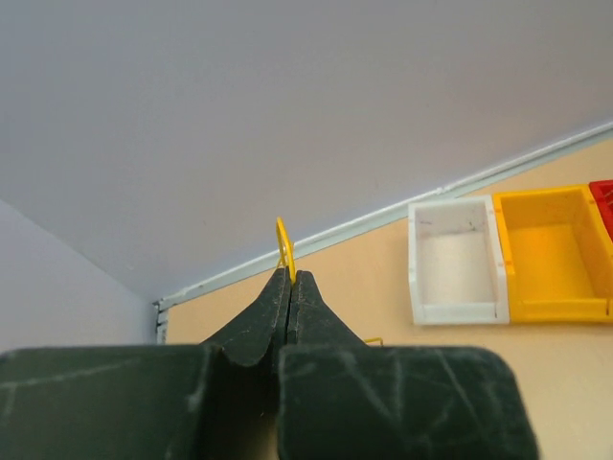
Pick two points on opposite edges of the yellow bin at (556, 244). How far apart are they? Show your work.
True size: about 17.9 cm
Edge pixels: (549, 189), (562, 320)
Size in pixels = sqrt((562 - 549)^2 + (320 - 189)^2) = 132 px
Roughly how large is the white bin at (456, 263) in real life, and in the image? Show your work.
True size: about 18.3 cm
Edge pixels: (450, 200), (461, 323)
Size in pixels = sqrt((461 - 450)^2 + (323 - 200)^2) = 123 px
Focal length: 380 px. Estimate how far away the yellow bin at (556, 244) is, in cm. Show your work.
Depth = focal length * true size / size in pixels = 380 * 17.9 / 132 = 51.5 cm
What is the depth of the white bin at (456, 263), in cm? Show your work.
Depth = focal length * true size / size in pixels = 380 * 18.3 / 123 = 56.5 cm
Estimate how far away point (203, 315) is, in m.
0.697
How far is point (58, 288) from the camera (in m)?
0.573
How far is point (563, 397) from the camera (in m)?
0.435
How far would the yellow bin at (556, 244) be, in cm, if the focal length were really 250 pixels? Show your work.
Depth = focal length * true size / size in pixels = 250 * 17.9 / 132 = 33.9 cm
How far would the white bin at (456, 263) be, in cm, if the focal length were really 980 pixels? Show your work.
Depth = focal length * true size / size in pixels = 980 * 18.3 / 123 = 145.8 cm
